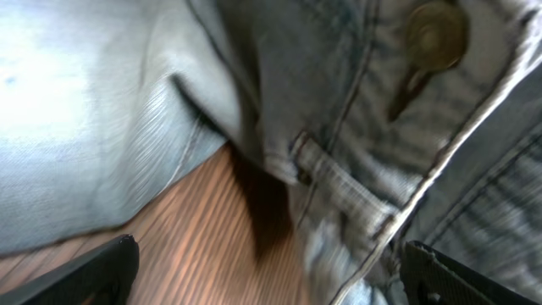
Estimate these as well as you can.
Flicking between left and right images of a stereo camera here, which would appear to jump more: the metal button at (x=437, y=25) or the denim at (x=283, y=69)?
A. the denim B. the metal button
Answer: B
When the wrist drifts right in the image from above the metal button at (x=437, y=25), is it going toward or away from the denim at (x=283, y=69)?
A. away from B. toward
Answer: A
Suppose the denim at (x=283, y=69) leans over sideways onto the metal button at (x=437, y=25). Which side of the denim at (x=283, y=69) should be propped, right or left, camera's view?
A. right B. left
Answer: A
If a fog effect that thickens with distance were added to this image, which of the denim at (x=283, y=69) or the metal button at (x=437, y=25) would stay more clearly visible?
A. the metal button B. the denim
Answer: A
